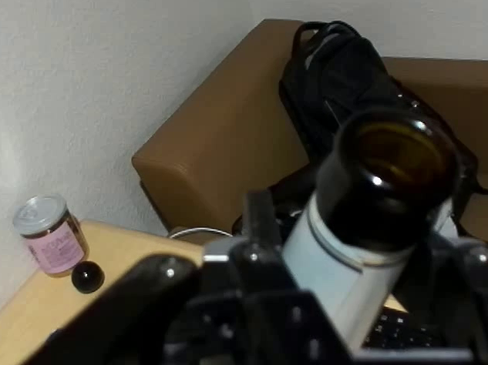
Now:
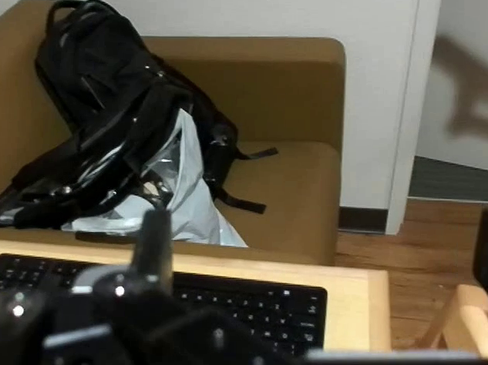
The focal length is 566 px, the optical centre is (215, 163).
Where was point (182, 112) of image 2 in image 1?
hidden
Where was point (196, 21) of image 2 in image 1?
[440, 43]
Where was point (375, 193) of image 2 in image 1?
out of view
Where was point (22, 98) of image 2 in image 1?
[266, 118]
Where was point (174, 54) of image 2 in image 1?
[414, 78]
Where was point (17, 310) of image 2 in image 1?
on the gripper
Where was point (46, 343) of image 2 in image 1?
on the gripper
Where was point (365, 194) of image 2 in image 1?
out of view
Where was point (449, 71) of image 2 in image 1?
out of view
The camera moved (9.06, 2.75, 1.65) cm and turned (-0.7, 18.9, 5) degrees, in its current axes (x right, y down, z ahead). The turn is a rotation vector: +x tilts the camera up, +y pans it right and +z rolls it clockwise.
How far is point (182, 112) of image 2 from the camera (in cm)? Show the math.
Same point in image 1: hidden, so can't triangulate
Estimated depth ≈ 100.8 cm
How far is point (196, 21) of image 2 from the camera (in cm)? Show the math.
Same point in image 1: (440, 43)
Lens distortion: small
With the camera's turn undone = (440, 43) rotated by (0.7, -18.9, -5) degrees = (232, 34)
Shift in x = 232 - 196 = 36 px
Pixels from centre = 232 - 215 = 17 px
Depth = (focal length · move right - pixels from centre · move ahead) / shift = (566 · 9.06 - 17 · 1.65) / 36 = (5127.96 - 28.05) / 36 = 5099.91 / 36 = 141.7 cm
